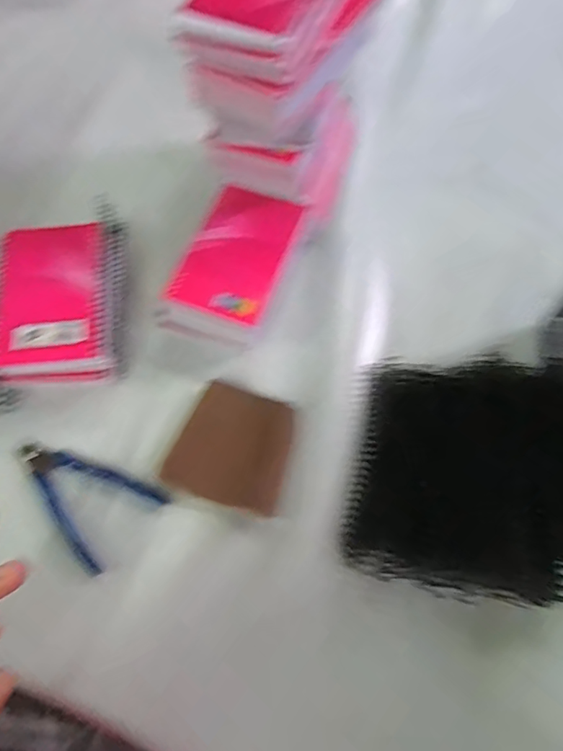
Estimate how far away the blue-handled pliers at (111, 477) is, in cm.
38.6
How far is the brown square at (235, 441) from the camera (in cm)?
39.4
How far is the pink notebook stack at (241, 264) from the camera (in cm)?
44.4
